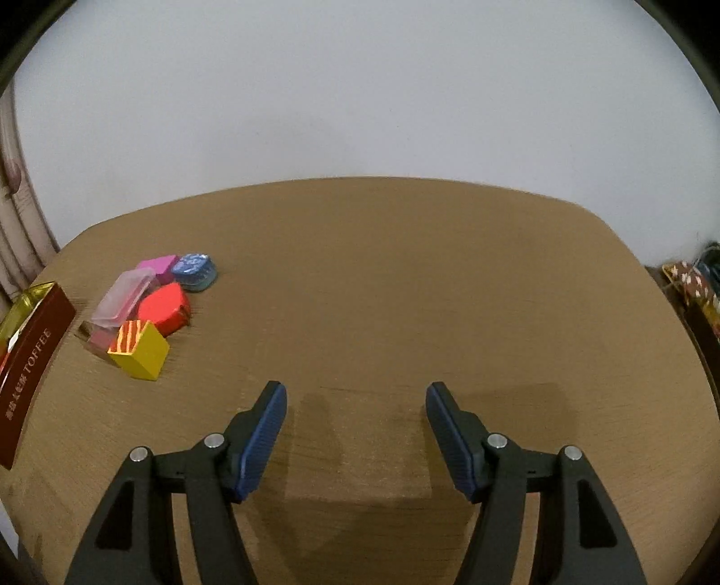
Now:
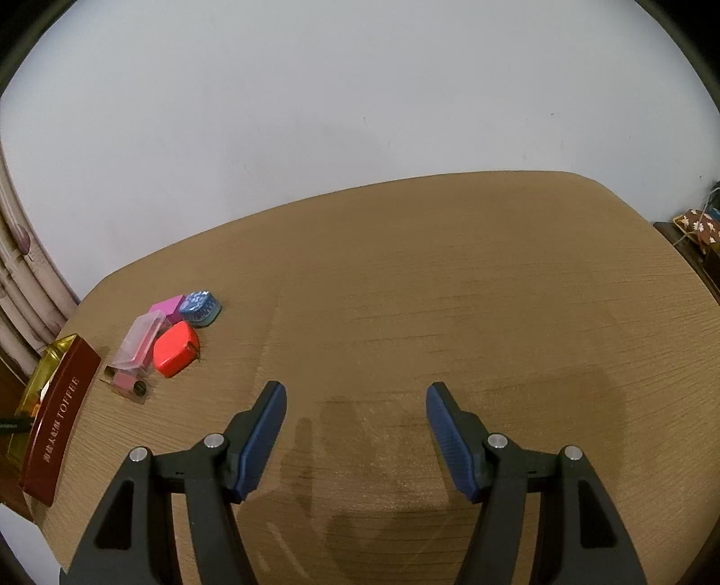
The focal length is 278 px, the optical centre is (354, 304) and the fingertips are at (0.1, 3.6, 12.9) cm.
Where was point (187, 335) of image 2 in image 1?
[180, 299]
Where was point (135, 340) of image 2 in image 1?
[118, 297]
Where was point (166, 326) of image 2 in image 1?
[154, 285]
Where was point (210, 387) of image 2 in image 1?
[200, 358]
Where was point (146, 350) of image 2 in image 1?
[130, 309]
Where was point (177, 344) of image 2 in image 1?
[167, 307]
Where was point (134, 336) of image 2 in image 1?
[117, 292]
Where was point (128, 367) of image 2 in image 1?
[108, 325]
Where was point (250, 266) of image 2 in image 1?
[255, 235]
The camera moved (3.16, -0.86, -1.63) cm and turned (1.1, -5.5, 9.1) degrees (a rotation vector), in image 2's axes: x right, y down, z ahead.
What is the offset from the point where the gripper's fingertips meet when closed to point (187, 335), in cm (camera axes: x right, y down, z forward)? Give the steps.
In image 1: (180, 299)
Lens distortion: large, but it has little effect on this depth
With the camera's turn undone = (180, 299) rotated by (-1.1, 5.5, -9.1) degrees = (217, 329)
Shift in x = 217 − 187 = 30 px
Pixels from centre = 217 − 354 = -137 px
Depth = (focal length × move right − pixels from centre × move ahead) / shift = (278 × 3.16 − (-137) × (-1.63)) / 30 = (878.48 − 223.31) / 30 = 655.17 / 30 = 21.8 cm
Right of the camera ≈ -15.1 cm
Down from the camera ≈ 2.8 cm
From the fingertips = (right, down, depth) − fingertips = (-15.1, 2.8, 21.8) − (0.1, 3.6, 12.9) = (-15.2, -0.8, 8.9) cm
Is that point where the fingertips would close? no
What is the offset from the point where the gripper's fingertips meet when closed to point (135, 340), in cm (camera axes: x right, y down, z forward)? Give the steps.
In image 1: (118, 297)
Lens distortion: large, but it has little effect on this depth
With the camera's turn undone = (118, 297) rotated by (-1.1, 5.5, -9.1) degrees = (162, 335)
Shift in x = 162 − 135 = 27 px
Pixels from centre = 162 − 354 = -192 px
Depth = (focal length × move right − pixels from centre × move ahead) / shift = (278 × 3.16 − (-192) × (-1.63)) / 27 = (878.48 − 312.96) / 27 = 565.52 / 27 = 20.9 cm
Right of the camera ≈ -21.7 cm
Down from the camera ≈ 3.6 cm
From the fingertips = (right, down, depth) − fingertips = (-21.7, 3.6, 20.9) − (0.1, 3.6, 12.9) = (-21.8, 0.0, 8.0) cm
Is that point where the fingertips would close? no
